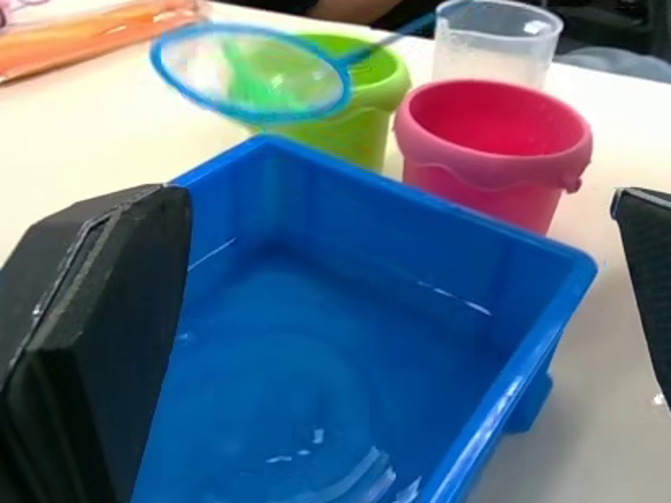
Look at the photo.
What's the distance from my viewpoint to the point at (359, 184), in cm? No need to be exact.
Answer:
32 centimeters.
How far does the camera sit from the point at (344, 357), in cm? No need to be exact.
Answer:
31 centimeters.
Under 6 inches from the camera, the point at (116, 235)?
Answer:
Yes.
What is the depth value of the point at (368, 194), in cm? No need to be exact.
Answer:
32 centimeters.
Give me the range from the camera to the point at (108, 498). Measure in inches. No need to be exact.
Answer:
3 inches.
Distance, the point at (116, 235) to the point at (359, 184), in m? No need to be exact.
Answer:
0.25 meters.
